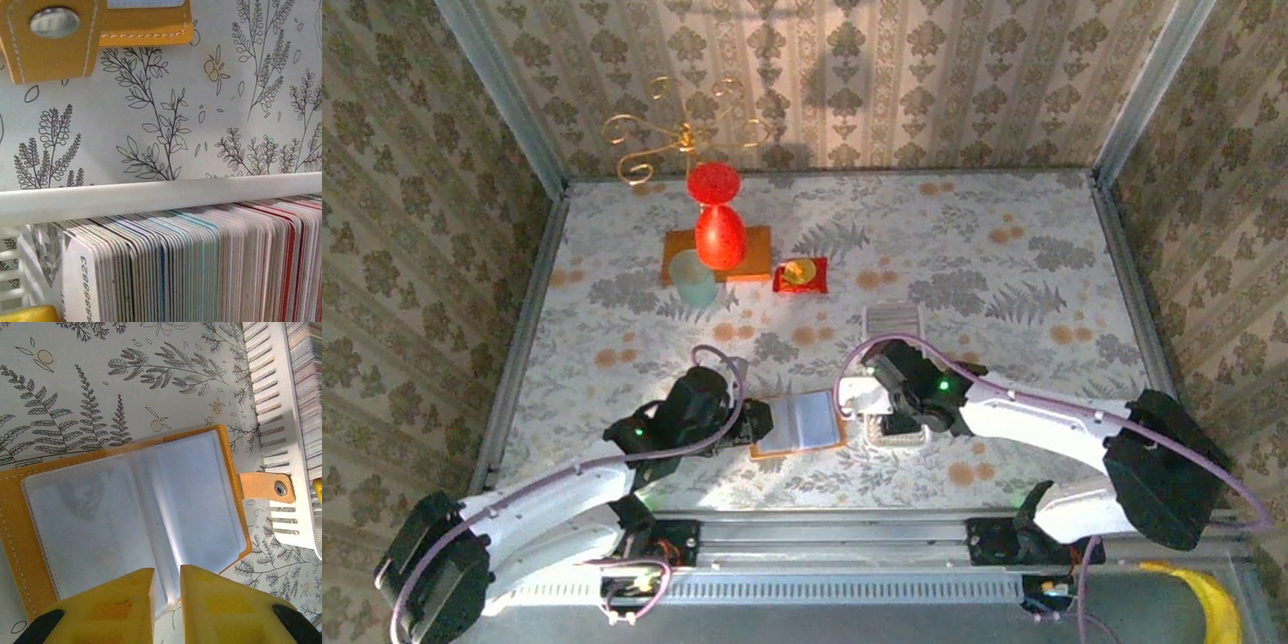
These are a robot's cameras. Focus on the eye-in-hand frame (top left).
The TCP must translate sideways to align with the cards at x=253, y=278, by 1.7 cm right.
